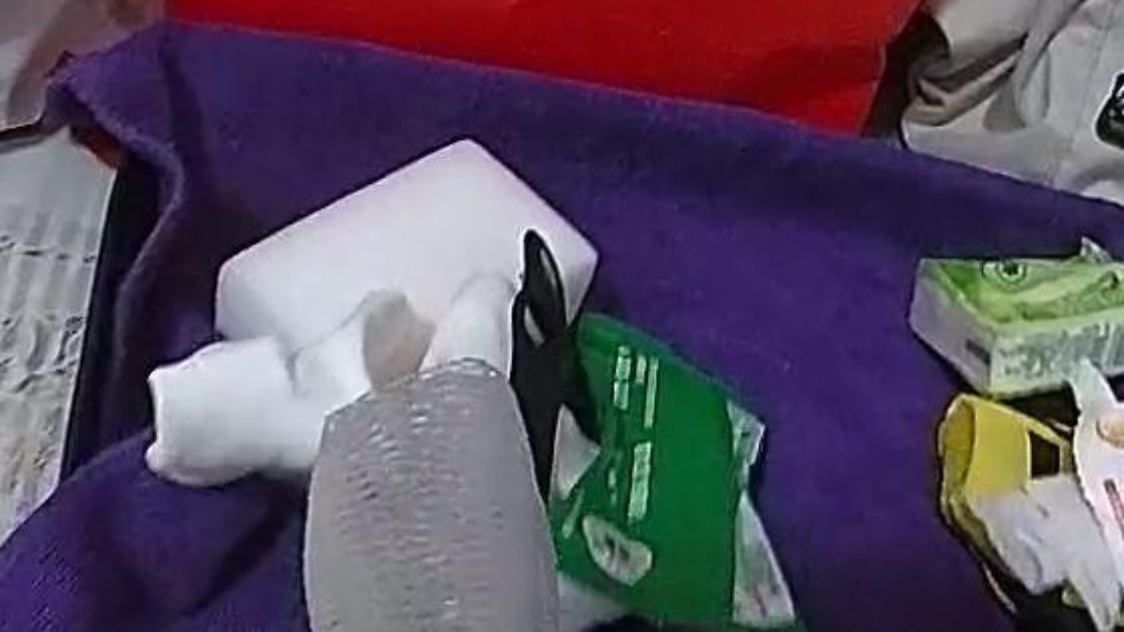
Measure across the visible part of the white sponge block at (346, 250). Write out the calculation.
Real span: about 8.5 cm
Endpoints: (221, 270), (564, 218)
Apparent span = sqrt((564 - 221)^2 + (270 - 218)^2) = 347 px
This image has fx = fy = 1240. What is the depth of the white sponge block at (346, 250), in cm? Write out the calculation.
Distance = focal length * real span / apparent span = 1240 * 8.5 / 347 = 30.4 cm
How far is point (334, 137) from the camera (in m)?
0.338
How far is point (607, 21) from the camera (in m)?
0.347
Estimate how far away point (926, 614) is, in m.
0.295
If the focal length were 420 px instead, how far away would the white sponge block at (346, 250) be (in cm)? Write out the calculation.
Distance = focal length * real span / apparent span = 420 * 8.5 / 347 = 10.3 cm
